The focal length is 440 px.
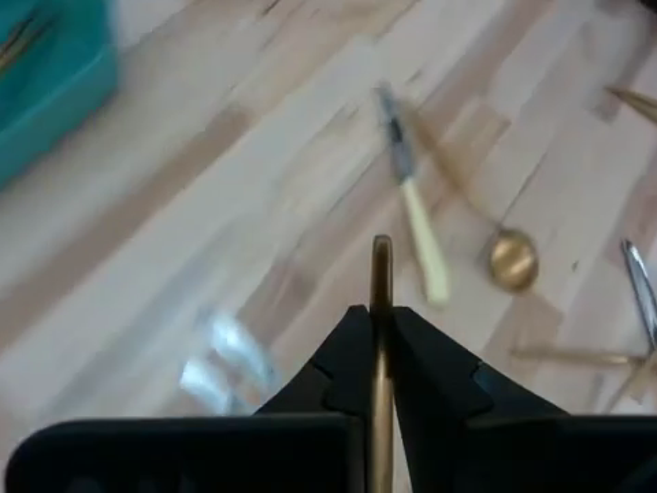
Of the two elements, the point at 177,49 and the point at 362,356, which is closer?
the point at 362,356

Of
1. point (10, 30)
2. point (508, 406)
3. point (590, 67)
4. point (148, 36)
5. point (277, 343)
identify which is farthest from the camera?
point (590, 67)

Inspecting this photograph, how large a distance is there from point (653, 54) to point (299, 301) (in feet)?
1.765

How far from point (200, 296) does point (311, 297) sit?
0.267 ft

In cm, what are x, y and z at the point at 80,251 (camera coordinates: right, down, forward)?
(-17.7, 0.4, 32.0)

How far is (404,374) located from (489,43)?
493mm

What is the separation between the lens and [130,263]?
32.4 centimetres

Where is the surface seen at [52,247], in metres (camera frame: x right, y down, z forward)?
(-0.196, 0.001, 0.318)

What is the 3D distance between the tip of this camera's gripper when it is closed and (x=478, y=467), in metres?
0.057

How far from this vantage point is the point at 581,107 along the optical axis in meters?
0.470

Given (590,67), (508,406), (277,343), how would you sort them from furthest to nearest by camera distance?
(590,67), (277,343), (508,406)

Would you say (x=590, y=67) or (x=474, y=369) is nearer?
(x=474, y=369)

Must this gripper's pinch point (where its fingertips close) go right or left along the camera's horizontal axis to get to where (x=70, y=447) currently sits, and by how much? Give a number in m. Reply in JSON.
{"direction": "left", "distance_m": 0.034}

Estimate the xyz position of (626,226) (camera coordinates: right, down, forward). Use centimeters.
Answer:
(29.1, -1.9, 42.3)

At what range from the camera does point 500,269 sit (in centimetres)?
37.5

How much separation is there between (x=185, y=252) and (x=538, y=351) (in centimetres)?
29.2

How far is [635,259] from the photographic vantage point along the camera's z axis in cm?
41.0

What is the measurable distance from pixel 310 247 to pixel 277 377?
0.103 metres

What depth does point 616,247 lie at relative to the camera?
0.411m

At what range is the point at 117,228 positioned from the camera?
0.332 m

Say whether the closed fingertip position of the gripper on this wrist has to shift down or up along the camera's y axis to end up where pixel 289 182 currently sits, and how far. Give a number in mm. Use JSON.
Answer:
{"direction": "up", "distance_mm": 73}

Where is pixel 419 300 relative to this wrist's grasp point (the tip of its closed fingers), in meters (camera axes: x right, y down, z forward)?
(0.060, 0.023, 0.247)

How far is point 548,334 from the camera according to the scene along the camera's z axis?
364 mm

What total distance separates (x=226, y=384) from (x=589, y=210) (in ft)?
1.203

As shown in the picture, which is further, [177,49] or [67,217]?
[177,49]

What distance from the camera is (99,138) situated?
0.355 metres

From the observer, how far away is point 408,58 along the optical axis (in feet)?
1.473
